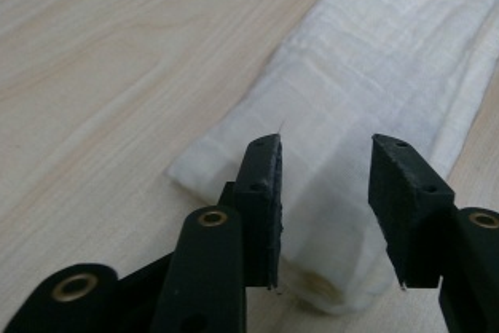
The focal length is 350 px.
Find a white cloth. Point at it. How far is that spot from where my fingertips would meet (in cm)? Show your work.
Where the fingertips would meet: pixel (326, 164), depth ~ 11.4 cm
White cloth: pixel (380, 67), depth ~ 16.0 cm
Ahead = object depth - fingertip depth = 16.0 - 11.4 = 4.6 cm
Right of the fingertips ~ 2.9 cm
Down from the fingertips ~ -4.2 cm
Distance = sqrt(ahead**2 + right**2 + down**2) = sqrt(4.6**2 + 2.9**2 + (-4.2)**2) = 6.9 cm
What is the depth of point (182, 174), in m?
0.131
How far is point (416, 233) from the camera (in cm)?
7.3
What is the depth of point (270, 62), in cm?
15.6
